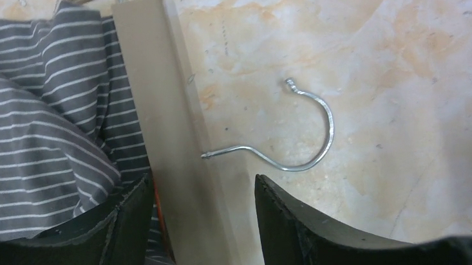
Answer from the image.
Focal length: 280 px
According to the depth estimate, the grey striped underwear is 0.130 metres from the camera.
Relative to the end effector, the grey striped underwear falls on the left.
